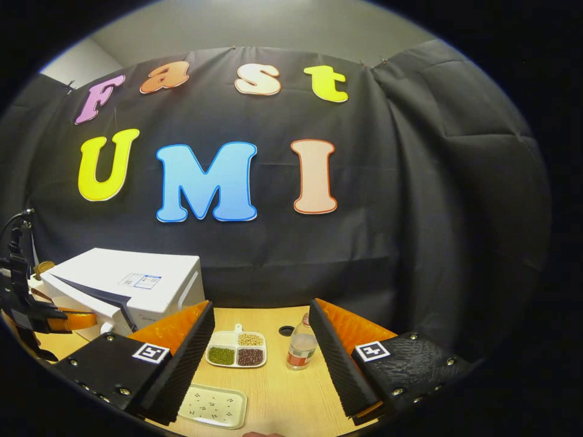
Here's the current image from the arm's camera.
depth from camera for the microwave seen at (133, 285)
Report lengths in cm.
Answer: About 26.6 centimeters
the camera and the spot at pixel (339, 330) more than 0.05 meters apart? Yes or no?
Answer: Yes
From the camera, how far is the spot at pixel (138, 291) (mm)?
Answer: About 252 millimeters
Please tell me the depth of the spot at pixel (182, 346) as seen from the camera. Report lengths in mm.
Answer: About 67 millimeters
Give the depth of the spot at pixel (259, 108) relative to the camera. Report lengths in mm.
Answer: About 576 millimeters
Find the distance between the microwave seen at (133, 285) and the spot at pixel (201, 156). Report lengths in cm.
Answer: About 47.2 centimeters
